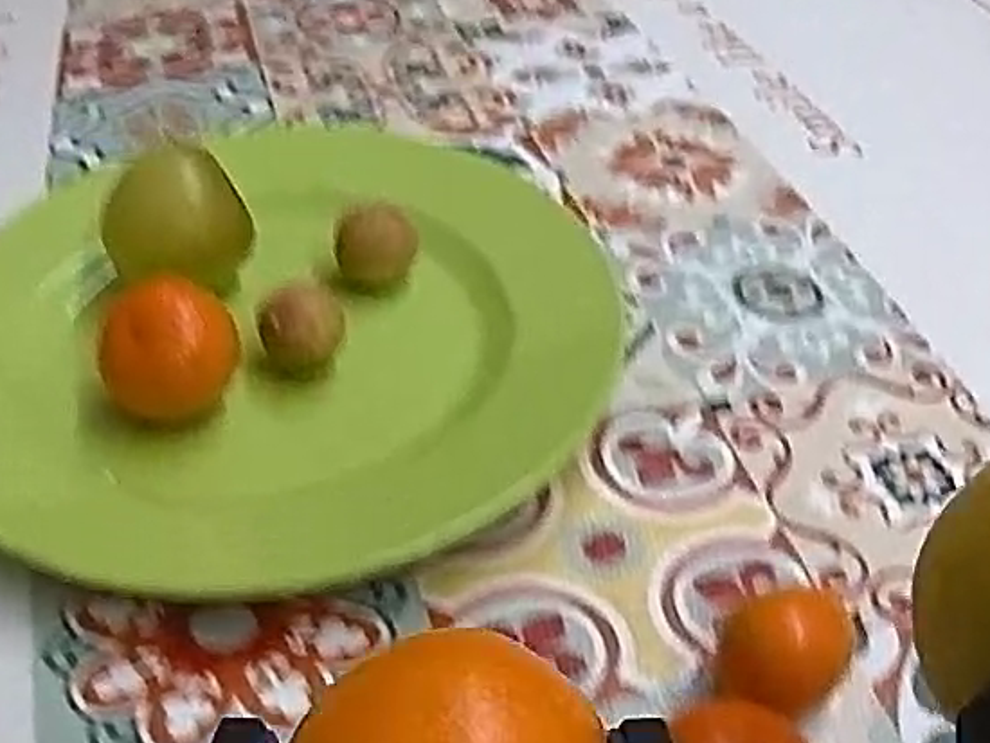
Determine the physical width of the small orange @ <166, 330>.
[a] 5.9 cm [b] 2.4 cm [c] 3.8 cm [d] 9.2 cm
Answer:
c
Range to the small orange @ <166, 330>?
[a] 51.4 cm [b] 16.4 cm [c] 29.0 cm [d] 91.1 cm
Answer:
c
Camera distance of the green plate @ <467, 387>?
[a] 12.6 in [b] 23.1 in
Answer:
a
